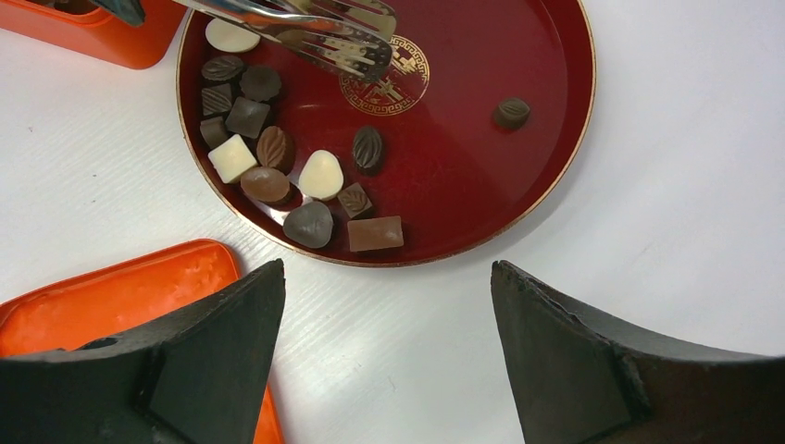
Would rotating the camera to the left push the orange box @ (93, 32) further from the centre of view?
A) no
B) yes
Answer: A)
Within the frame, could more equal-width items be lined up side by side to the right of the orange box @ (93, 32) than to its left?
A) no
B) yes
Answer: B)
